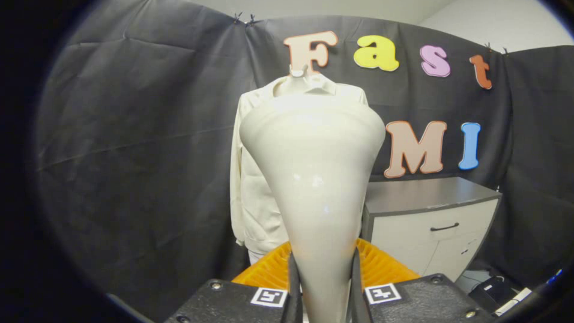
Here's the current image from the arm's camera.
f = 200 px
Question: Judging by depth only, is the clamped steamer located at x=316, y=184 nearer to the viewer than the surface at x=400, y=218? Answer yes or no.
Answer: Yes

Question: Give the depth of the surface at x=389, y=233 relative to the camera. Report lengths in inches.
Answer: 18.3 inches from the camera.

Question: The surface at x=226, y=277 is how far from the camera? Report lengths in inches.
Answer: About 28.8 inches.

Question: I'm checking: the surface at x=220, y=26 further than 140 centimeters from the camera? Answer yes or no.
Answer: No

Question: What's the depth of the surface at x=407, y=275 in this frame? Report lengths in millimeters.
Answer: Around 71 millimeters.

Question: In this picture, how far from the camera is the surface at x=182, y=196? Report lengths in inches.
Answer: The depth is 24.5 inches.

